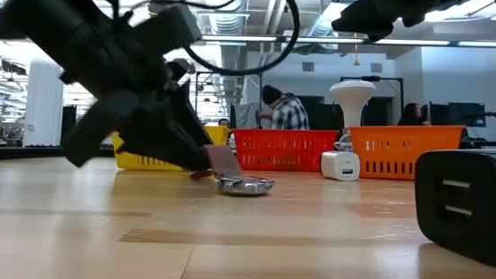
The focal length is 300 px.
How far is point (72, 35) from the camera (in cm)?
23.1
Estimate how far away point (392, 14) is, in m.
0.318
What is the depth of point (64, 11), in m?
0.230
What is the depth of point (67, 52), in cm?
23.4
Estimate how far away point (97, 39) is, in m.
0.232
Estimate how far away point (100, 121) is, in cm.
17.8
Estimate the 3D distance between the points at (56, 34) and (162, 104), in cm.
10.1
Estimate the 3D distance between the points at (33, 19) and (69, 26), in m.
0.026
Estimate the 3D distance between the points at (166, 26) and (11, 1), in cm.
12.2
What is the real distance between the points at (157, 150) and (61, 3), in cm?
13.8
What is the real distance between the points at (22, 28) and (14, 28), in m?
0.021
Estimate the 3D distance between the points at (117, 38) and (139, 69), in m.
0.031
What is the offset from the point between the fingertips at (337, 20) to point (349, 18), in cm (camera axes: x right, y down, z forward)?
0.7, 0.4, -2.0
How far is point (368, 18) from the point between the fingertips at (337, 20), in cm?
3.5
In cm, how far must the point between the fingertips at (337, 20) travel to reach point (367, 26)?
4.6
